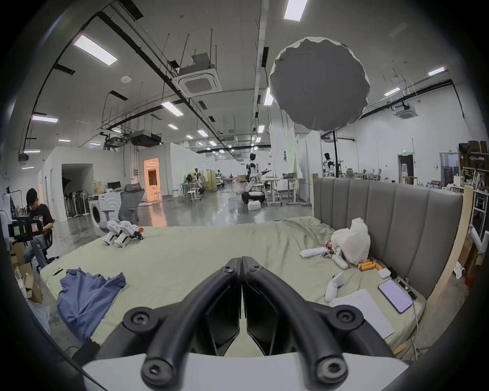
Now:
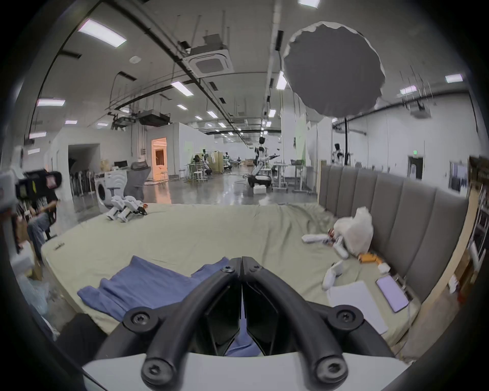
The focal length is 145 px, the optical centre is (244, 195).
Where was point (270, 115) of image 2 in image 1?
[259, 131]
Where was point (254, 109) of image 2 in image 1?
[244, 126]
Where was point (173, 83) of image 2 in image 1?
[163, 103]
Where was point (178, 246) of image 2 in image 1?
[178, 271]
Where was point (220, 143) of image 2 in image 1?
[211, 161]
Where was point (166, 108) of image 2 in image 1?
[157, 128]
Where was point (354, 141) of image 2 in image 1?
[343, 148]
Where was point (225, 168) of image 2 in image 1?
[218, 186]
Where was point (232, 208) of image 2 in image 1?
[229, 229]
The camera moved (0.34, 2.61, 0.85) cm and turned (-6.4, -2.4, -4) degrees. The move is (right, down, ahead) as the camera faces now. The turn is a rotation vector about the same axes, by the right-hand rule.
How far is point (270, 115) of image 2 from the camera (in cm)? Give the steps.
Match in image 1: (259, 131)
Lens distortion: too large to triangulate
Estimated depth ≈ 671.2 cm
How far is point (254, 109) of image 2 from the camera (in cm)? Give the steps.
Match in image 1: (244, 126)
Lens distortion: too large to triangulate
Estimated depth ≈ 724.1 cm
